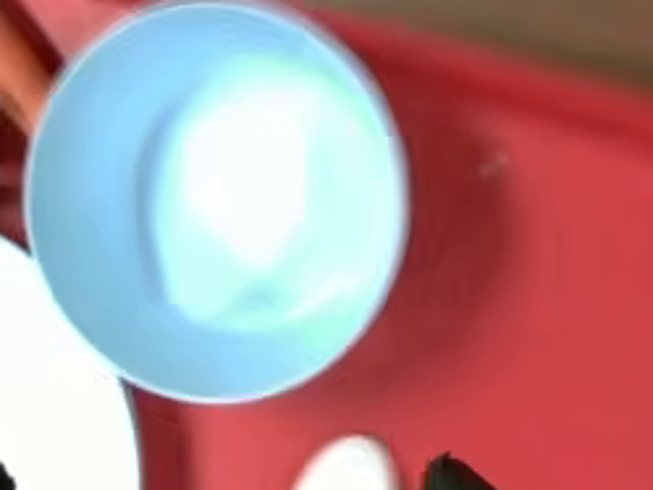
- camera range to the spot at pixel (x=455, y=433): 28.5 cm
- the spot at pixel (x=61, y=407) camera range: 30.5 cm
- depth to the spot at pixel (x=135, y=480): 29.6 cm
- camera depth of the spot at pixel (x=211, y=281): 29.4 cm
- estimated depth of the spot at pixel (x=276, y=362): 26.4 cm
